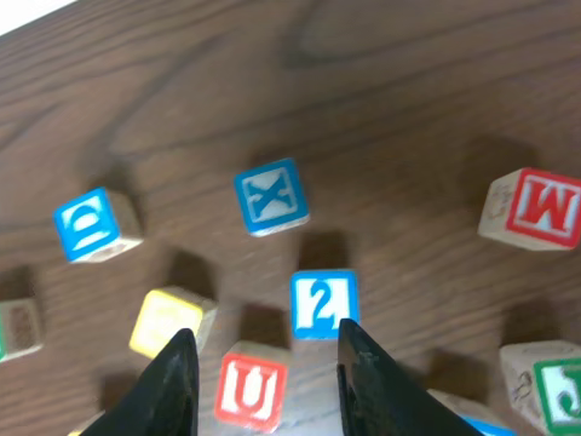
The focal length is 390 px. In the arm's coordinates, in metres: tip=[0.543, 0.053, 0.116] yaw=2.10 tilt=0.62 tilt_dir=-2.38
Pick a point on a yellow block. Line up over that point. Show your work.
Yellow block: at (170, 314)
Where the gripper would land: (288, 324)
Offset right in the picture ~ -0.058 m
Offset up in the picture ~ 0.004 m
Picture right, in the arm's axes = (cos(yaw), sin(yaw)) = (cos(2.10), sin(2.10)) = (-0.505, 0.863)
Picture up, in the arm's axes = (-sin(yaw), cos(yaw)) = (-0.863, -0.505)
Move = offset right * picture right + offset up * picture up = -0.058 * (-0.505, 0.863) + 0.004 * (-0.863, -0.505) = (0.026, -0.052) m
New position = tip + move = (0.543, 0.053) + (0.026, -0.052) = (0.569, 0.001) m
Distance to move = sqrt(0.026**2 + (-0.052)**2) = 0.058 m
Lined up before the move (within 0.02 m)? 0.058 >= 0.02, so no
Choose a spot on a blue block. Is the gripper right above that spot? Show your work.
Blue block: at (323, 290)
Where the gripper would land: (288, 324)
Offset right in the picture ~ 0.016 m
Offset up in the picture ~ 0.016 m
Picture right, in the arm's axes = (cos(yaw), sin(yaw)) = (cos(2.10), sin(2.10)) = (-0.505, 0.863)
Picture up, in the arm's axes = (-sin(yaw), cos(yaw)) = (-0.863, -0.505)
Move = offset right * picture right + offset up * picture up = 0.016 * (-0.505, 0.863) + 0.016 * (-0.863, -0.505) = (-0.022, 0.006) m
New position = tip + move = (0.543, 0.053) + (-0.022, 0.006) = (0.521, 0.059) m
Distance to move = sqrt((-0.022)**2 + 0.006**2) = 0.023 m
Lined up (within 0.02 m)? 0.023 >= 0.02, so no
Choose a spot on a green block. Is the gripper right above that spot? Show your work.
Green block: at (579, 394)
Where the gripper would land: (288, 324)
Offset right in the picture ~ 0.121 m
Offset up in the picture ~ -0.025 m
Picture right, in the arm's axes = (cos(yaw), sin(yaw)) = (cos(2.10), sin(2.10)) = (-0.505, 0.863)
Picture up, in the arm's axes = (-sin(yaw), cos(yaw)) = (-0.863, -0.505)
Move = offset right * picture right + offset up * picture up = 0.121 * (-0.505, 0.863) + (-0.025) * (-0.863, -0.505) = (-0.040, 0.117) m
New position = tip + move = (0.543, 0.053) + (-0.040, 0.117) = (0.503, 0.170) m
Distance to move = sqrt((-0.040)**2 + 0.117**2) = 0.124 m
Lined up (within 0.02 m)? 0.124 >= 0.02, so no
